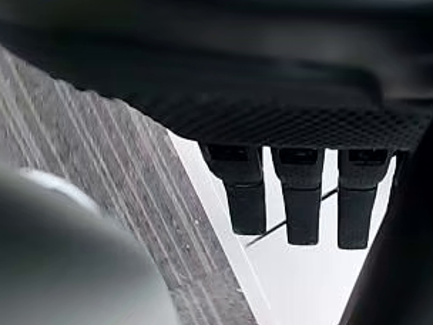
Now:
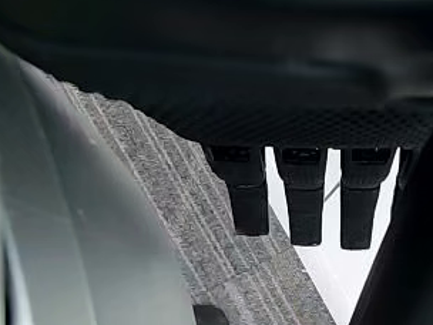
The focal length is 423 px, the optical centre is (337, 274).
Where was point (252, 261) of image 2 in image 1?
[186, 279]
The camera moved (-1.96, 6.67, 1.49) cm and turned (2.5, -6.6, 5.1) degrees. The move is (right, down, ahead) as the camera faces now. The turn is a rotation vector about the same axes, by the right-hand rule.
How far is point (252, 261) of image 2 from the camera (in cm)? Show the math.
Match in image 1: (186, 279)
Lens distortion: small
With the camera's turn undone = (186, 279) rotated by (-2.5, 6.6, -5.1) degrees = (240, 308)
Parallax in y = 308 − 261 = 47 px
Pixels from centre = 308 − 274 = 34 px
Depth = (focal length × move down − pixels from centre × move ahead) ÷ parallax = (423 × 6.67 − 34 × 1.49) ÷ 47 = (2821.41 − 50.66) ÷ 47 = 2770.75 ÷ 47 = 59.0 cm
